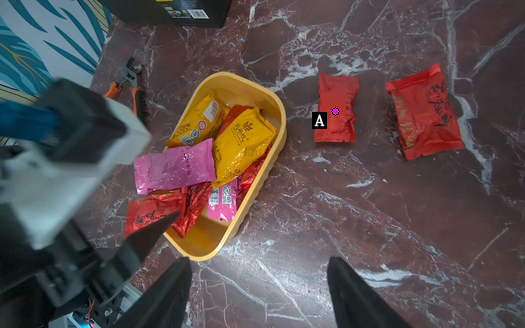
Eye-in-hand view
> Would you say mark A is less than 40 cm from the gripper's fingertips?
yes
